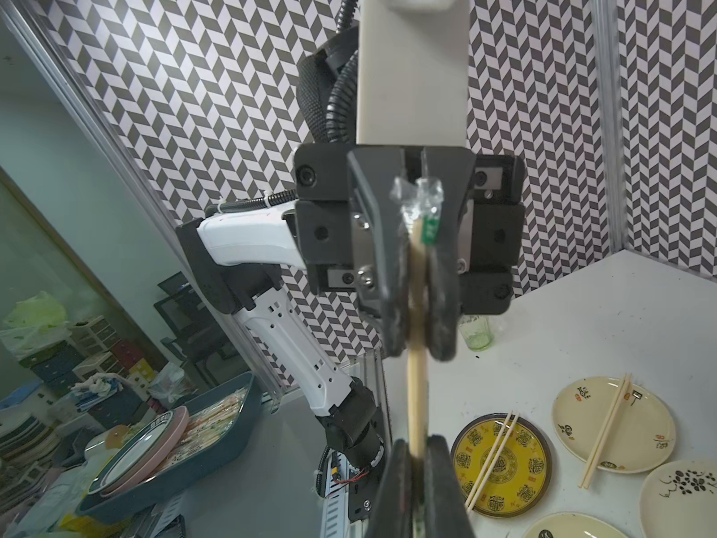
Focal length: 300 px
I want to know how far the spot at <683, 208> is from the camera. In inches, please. 20.3 inches
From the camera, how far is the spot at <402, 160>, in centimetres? 10.6 centimetres
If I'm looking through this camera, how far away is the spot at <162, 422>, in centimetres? 78.4 centimetres
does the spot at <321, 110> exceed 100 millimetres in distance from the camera Yes
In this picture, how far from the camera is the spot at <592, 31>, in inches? 23.1 inches
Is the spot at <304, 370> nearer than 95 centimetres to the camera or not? Yes
